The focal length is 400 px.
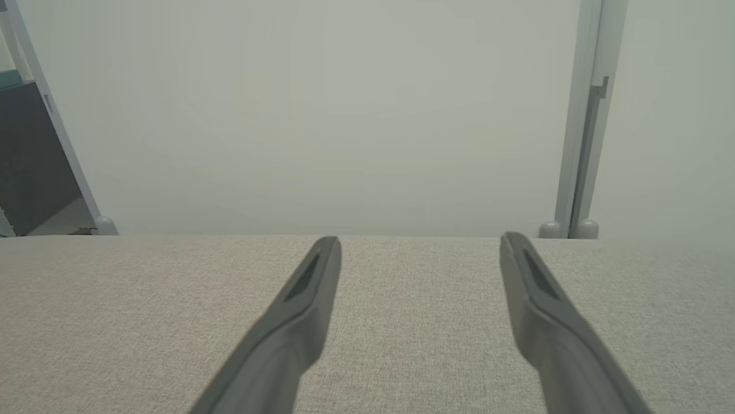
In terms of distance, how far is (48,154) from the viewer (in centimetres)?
123.9

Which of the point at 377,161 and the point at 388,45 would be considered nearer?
the point at 388,45

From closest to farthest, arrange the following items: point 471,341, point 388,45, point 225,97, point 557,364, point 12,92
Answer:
point 557,364
point 471,341
point 388,45
point 225,97
point 12,92

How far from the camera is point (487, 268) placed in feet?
1.304

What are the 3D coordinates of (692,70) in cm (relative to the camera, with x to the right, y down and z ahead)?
(50.4, -21.1, 54.1)

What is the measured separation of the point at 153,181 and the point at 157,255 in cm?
36.3

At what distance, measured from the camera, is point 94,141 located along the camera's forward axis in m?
0.773

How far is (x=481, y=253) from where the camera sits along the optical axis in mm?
424

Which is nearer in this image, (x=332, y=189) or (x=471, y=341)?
(x=471, y=341)

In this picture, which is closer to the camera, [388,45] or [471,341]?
[471,341]

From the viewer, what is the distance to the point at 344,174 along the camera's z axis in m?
0.730

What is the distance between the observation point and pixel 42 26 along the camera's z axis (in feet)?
2.251

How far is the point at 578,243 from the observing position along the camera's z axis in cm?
43.6

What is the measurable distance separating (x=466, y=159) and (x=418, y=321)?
0.407 meters

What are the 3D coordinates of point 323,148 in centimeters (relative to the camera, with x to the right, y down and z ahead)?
(-7.7, -10.5, 71.2)

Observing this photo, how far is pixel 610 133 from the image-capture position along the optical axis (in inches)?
24.15

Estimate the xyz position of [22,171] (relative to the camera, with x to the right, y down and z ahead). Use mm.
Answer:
(-950, -100, 1175)

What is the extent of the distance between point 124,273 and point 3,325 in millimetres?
102

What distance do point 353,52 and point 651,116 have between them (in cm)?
49.8

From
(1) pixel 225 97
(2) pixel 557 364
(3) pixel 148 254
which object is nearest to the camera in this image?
(2) pixel 557 364

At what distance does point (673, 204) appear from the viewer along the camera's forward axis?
63.7 cm

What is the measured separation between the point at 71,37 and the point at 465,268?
744 millimetres

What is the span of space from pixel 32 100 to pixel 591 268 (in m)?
1.455
